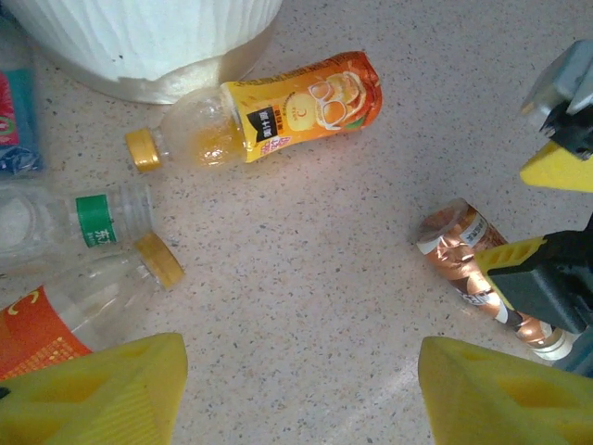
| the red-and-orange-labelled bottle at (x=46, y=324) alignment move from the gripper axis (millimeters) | left by 146 and down by 73 |
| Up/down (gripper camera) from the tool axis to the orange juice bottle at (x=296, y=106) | up |
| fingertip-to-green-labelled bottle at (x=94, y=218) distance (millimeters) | 202 |
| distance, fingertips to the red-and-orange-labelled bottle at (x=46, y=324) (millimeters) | 185 |
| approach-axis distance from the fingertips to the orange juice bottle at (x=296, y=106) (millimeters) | 215 |
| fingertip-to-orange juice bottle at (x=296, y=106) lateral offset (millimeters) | left by 5 |
